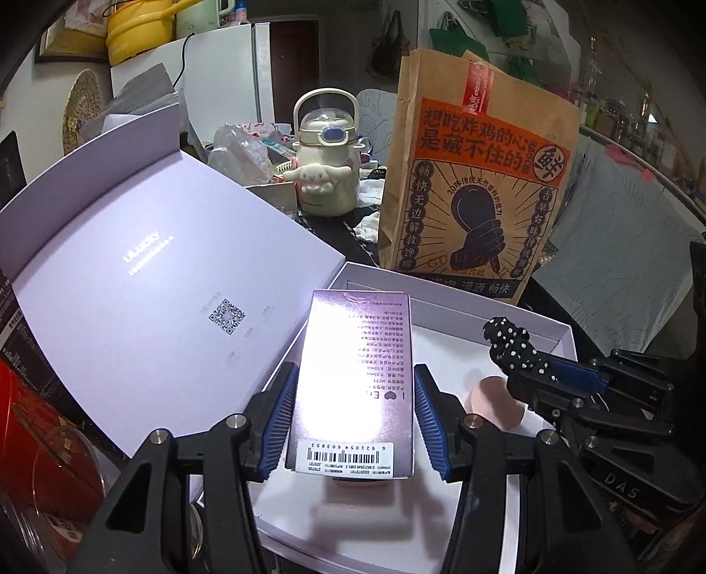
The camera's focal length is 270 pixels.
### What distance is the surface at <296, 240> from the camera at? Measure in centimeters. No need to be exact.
22

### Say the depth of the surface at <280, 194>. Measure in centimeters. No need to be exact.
26

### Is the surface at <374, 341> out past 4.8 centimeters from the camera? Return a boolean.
true

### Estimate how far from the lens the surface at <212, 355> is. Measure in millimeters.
146

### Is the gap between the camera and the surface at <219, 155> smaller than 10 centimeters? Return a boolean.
false

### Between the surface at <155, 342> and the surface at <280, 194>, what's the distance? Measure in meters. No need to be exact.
0.19

